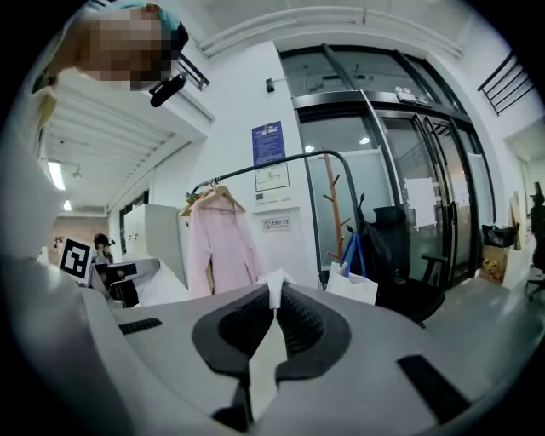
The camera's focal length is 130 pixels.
From where the picture was taken, the pink shirt near column 221, row 238 is about 26.3 inches away.
The z-distance from the camera to pixel column 347, row 109 is 47.3 inches.
The depth of pixel column 163, row 207 is 46.8 inches.
The range from the camera to pixel column 182, row 140 is 54.2 inches.
